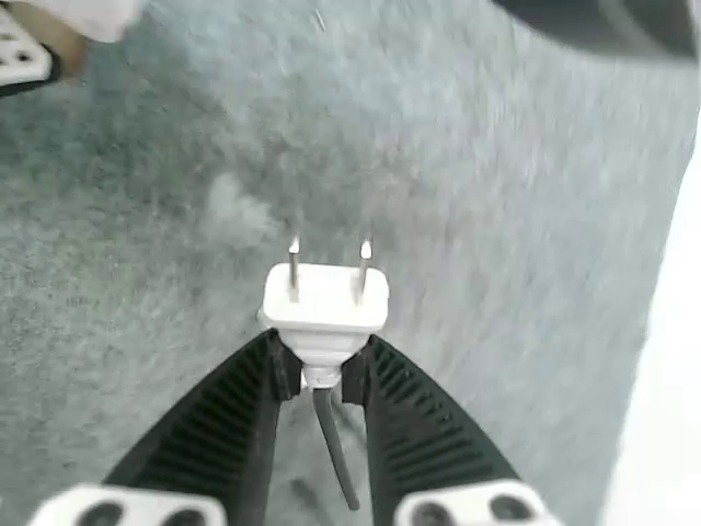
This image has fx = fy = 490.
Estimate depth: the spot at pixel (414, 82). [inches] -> 12.4 inches.
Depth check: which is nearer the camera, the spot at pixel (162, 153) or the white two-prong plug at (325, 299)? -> The white two-prong plug at (325, 299).
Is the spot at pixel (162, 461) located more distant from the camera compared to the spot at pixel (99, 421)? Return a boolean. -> False
